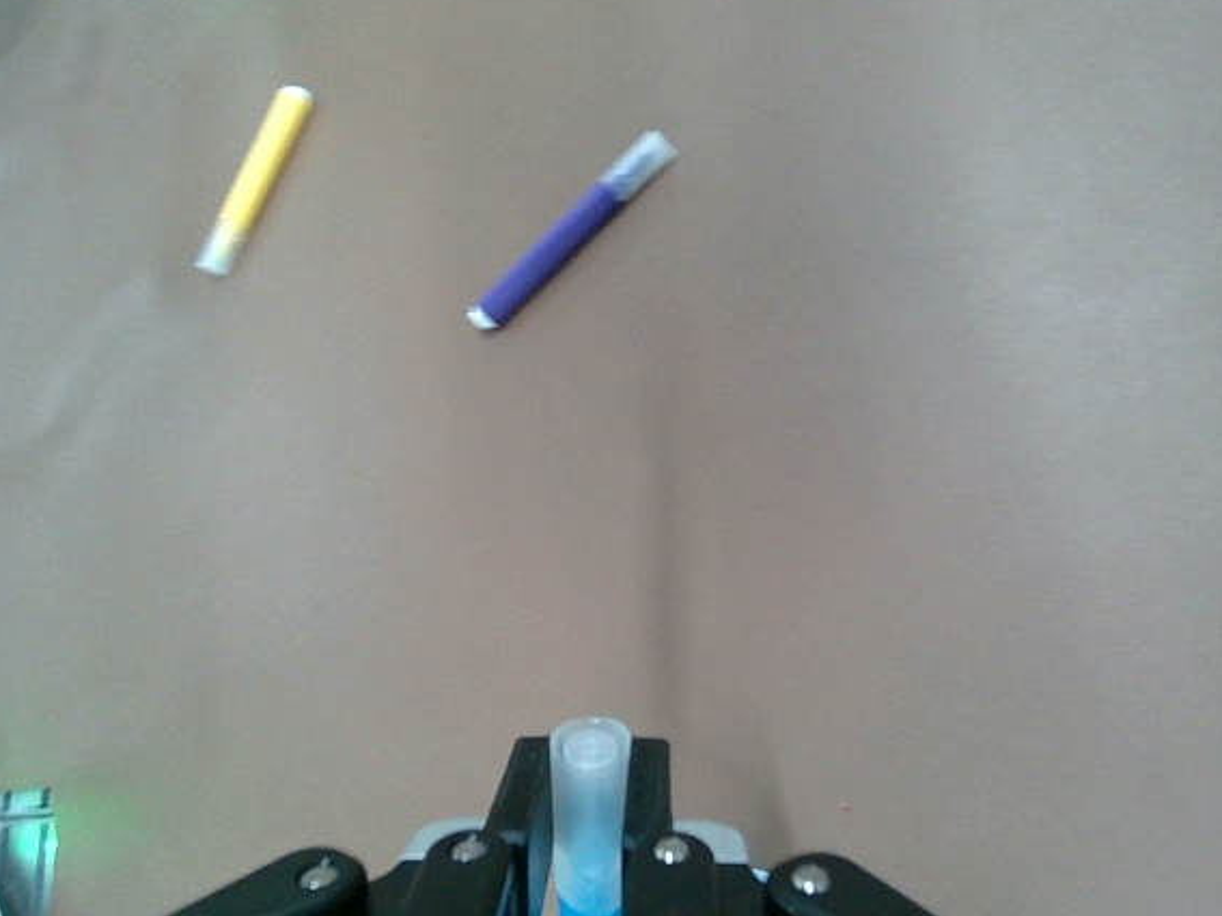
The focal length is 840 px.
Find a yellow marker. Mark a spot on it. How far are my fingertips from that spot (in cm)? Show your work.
Where the fingertips would meet: at (596, 791), depth ≈ 16.4 cm
Yellow marker: at (255, 179), depth ≈ 54.1 cm
Forward = object depth - fingertip depth = 54.1 - 16.4 = 37.7 cm
Right of the fingertips ≈ -24.8 cm
Down from the fingertips ≈ -26.1 cm
Distance = √(forward² + right² + down²) = √(37.7² + (-24.8)² + (-26.1)²) = 52.1 cm
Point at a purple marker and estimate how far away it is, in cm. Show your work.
Location: (572, 231)
Opposite edges: (477, 328), (667, 138)
Size in the image = √((667 - 477)² + (328 - 138)²) = 269 px
Physical size ≈ 13.6 cm
Distance from the camera = focal length × physical size / size in the image = 840 × 13.6 / 269 = 42.5 cm
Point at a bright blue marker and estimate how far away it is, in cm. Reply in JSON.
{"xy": [589, 906], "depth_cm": 15.3}
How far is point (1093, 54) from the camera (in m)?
0.340
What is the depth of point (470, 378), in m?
0.442
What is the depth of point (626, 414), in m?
0.398
